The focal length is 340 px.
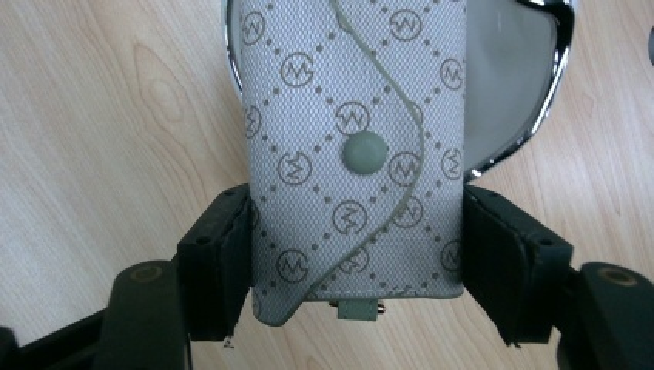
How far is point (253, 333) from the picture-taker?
0.692 feet

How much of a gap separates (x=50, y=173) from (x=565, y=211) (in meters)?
0.353

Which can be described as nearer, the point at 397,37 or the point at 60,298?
the point at 397,37

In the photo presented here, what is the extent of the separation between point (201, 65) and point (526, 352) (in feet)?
1.063

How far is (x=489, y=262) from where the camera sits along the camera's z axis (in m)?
0.078

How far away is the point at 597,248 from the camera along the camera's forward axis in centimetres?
28.4

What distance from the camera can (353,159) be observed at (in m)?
0.080

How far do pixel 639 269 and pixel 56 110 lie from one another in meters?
0.454

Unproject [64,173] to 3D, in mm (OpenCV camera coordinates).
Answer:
(-138, -6, 175)

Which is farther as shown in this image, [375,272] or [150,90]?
[150,90]

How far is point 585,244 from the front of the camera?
27.9 centimetres

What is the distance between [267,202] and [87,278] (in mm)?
162

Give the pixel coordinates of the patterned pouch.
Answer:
[355,154]

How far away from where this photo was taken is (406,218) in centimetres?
8.2

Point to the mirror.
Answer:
[532, 93]

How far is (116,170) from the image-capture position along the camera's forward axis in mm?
182

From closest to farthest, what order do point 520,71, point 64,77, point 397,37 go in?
point 397,37, point 520,71, point 64,77

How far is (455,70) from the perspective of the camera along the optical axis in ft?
0.267

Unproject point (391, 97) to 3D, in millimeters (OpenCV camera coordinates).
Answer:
(15, -21, 80)
